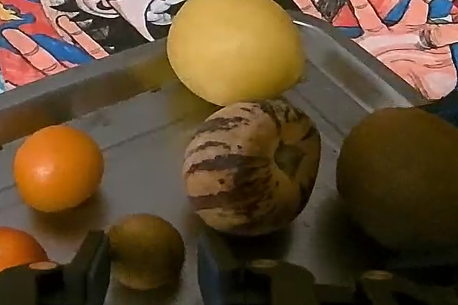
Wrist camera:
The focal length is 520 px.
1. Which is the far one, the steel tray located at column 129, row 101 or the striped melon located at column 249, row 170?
The steel tray
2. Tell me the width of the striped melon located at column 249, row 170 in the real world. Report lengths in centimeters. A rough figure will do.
About 5 centimeters
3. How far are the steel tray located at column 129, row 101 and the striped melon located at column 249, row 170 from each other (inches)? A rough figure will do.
About 4 inches
